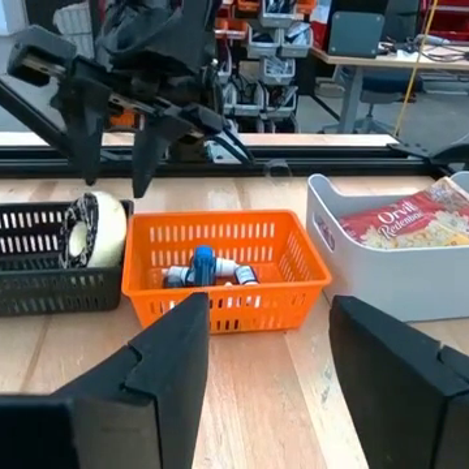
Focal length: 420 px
Measuring x from the photo's centre, increasing to the right, is the popcorn bag seen at (435, 219)'s horizontal error negative or positive?
Options: positive | negative
positive

Which way should the camera turn, left or right, for the popcorn bag seen at (435, 219) to still be visible after whatever is at the centre of the current view has left the frame?
Options: left | right
right

